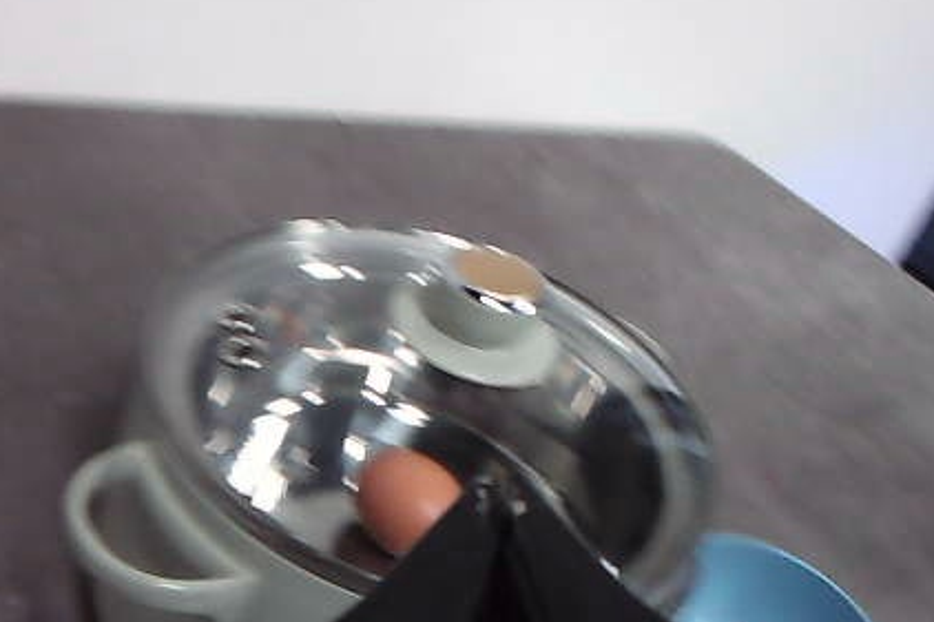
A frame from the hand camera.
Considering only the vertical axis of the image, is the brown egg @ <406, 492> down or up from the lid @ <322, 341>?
down
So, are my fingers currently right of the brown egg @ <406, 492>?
yes
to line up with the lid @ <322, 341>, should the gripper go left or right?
left
